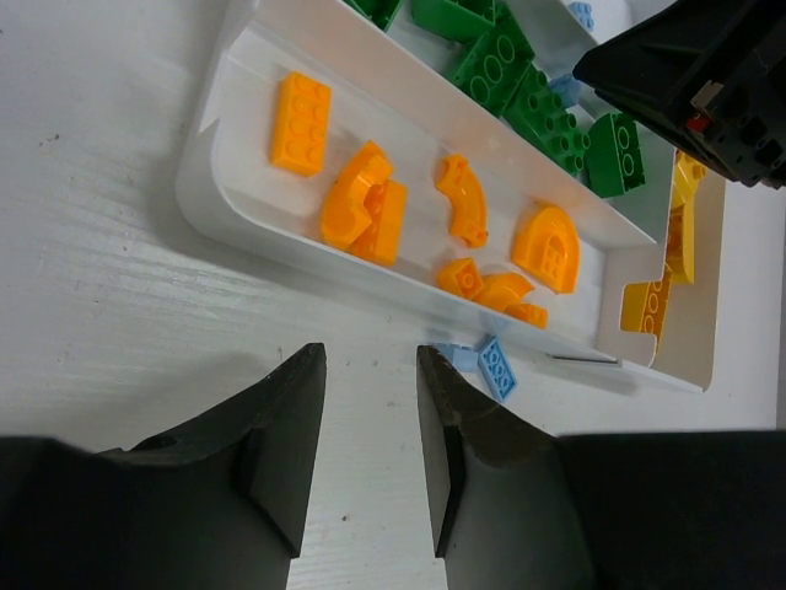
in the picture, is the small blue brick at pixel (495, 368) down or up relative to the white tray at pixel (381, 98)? down
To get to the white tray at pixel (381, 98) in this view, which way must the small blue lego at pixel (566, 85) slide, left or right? left
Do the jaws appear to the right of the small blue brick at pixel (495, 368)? no
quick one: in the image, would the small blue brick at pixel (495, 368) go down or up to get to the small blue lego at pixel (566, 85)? up
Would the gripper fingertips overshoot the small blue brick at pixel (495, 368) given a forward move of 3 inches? yes
